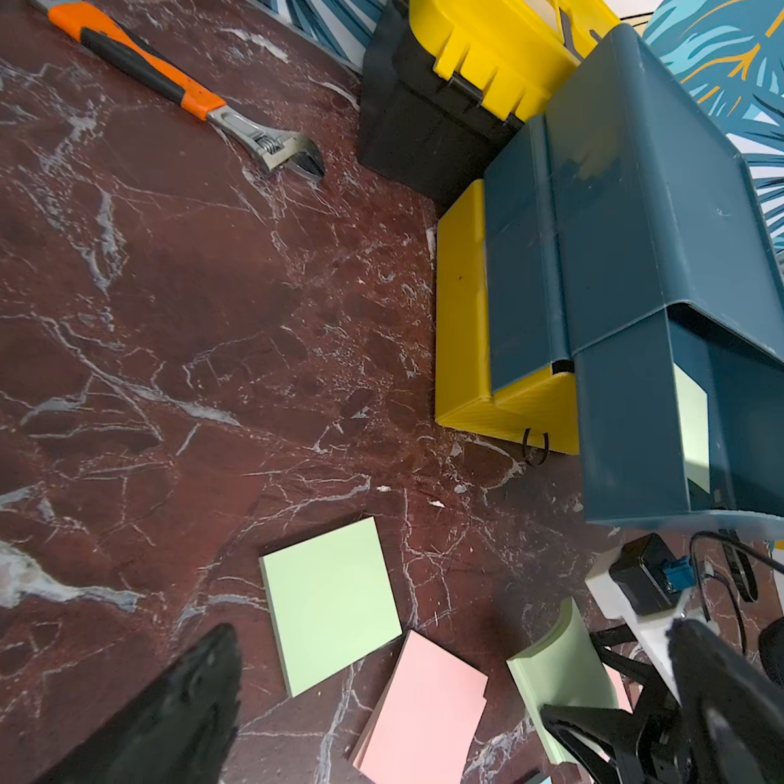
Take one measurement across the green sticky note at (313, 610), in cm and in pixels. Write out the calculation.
Real size ≈ 7.8 cm
Edge pixels: (271, 621), (391, 591)
Apparent size = √((391 - 271)² + (621 - 591)²) = 124 px
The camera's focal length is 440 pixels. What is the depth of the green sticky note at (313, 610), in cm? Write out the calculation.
Distance from the camera = focal length × real size / apparent size = 440 × 7.8 / 124 = 27.7 cm
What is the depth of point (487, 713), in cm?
33.6
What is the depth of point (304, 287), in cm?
34.8
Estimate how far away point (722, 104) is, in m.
0.555
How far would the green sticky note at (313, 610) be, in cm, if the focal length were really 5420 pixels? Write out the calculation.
Distance from the camera = focal length × real size / apparent size = 5420 × 7.8 / 124 = 340.9 cm
